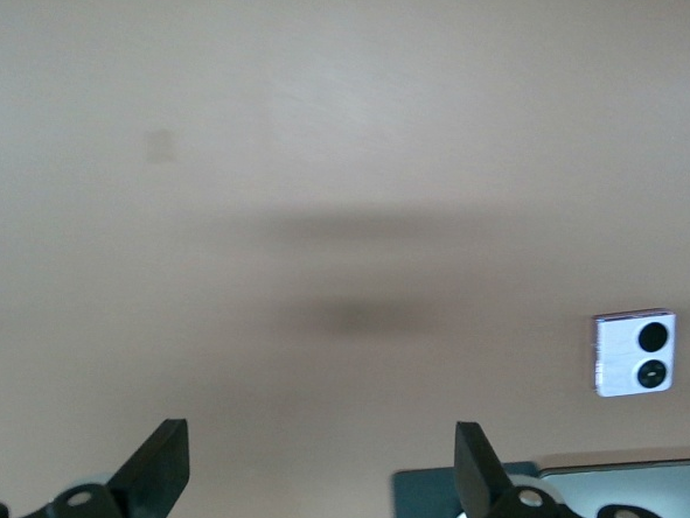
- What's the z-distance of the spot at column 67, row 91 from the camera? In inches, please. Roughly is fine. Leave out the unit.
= 16
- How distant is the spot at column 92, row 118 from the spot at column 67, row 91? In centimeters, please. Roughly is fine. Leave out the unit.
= 3
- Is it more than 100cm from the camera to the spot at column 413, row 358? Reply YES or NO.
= NO
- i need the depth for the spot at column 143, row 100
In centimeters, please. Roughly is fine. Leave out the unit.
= 41
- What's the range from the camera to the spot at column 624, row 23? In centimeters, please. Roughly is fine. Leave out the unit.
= 39
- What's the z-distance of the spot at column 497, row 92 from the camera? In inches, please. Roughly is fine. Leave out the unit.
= 16
